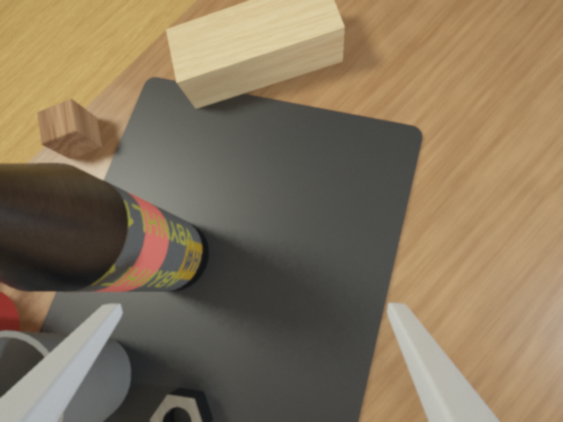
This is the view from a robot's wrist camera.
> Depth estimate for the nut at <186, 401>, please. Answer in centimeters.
20.9 centimeters
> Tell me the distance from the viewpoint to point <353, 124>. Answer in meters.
0.256 meters
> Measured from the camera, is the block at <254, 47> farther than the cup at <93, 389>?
Yes
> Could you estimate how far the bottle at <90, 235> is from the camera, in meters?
0.127 meters
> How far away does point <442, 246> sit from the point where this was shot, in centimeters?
22.6 centimeters
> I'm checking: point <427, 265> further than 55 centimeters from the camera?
No
